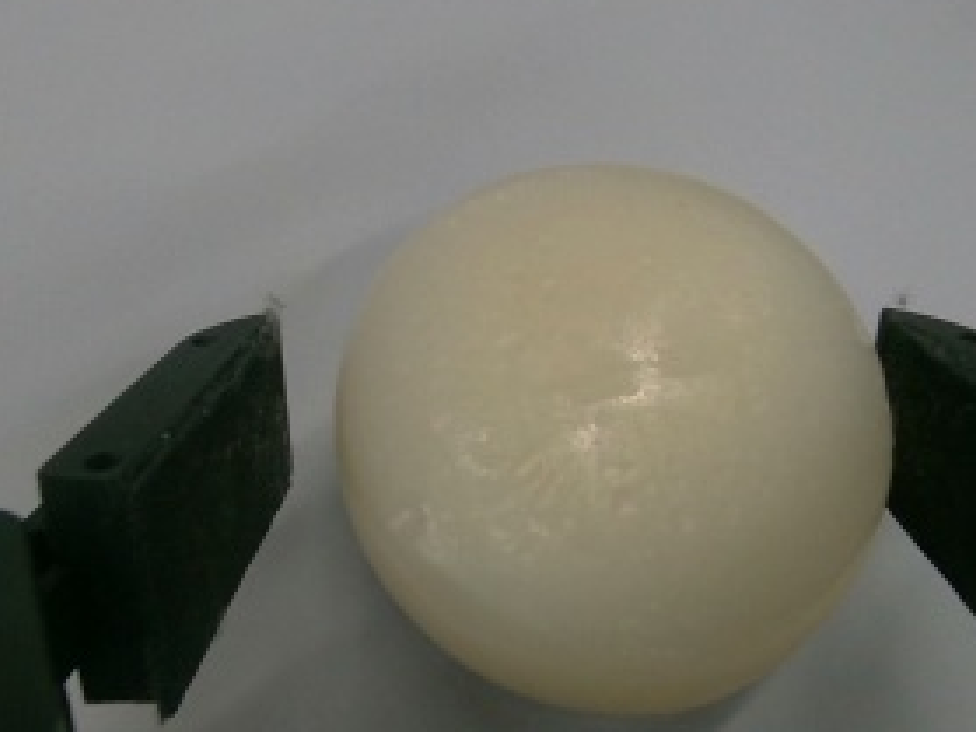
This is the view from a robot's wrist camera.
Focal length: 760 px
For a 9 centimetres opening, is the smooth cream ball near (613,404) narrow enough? Yes.
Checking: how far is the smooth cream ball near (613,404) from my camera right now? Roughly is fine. 8 centimetres.
